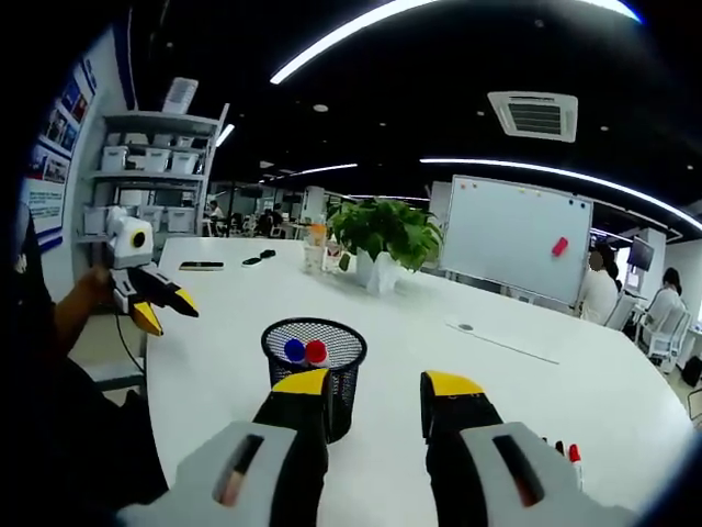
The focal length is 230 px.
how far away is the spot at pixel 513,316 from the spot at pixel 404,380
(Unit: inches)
They're about 22.0 inches apart.
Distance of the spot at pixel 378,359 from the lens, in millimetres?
The depth is 344 millimetres.
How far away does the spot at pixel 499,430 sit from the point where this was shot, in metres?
The camera is 0.049 metres from the spot at pixel 499,430.
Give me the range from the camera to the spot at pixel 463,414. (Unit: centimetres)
About 6.8 centimetres from the camera.
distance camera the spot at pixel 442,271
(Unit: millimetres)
Maybe 1426 millimetres.
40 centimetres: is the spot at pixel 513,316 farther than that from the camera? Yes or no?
Yes.
